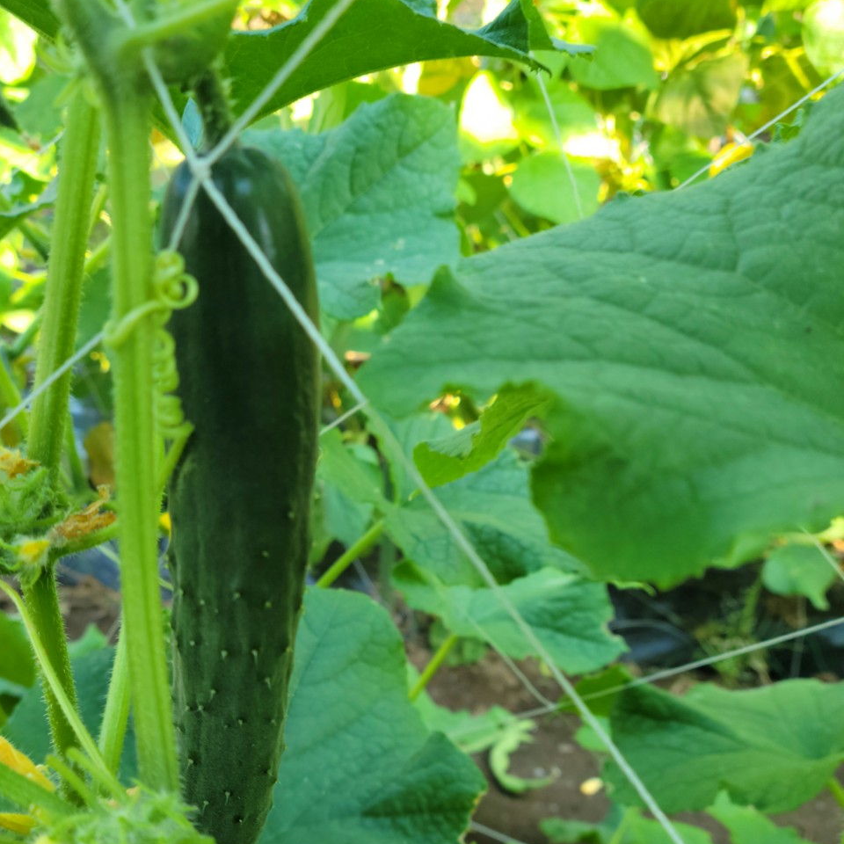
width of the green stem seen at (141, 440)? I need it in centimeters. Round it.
1 cm
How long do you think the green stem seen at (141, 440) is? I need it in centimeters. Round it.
16 cm
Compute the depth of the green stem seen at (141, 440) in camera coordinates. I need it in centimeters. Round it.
34 cm
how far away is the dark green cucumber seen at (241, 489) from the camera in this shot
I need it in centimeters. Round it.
38 cm
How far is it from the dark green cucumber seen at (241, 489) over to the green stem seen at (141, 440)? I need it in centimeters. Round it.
5 cm
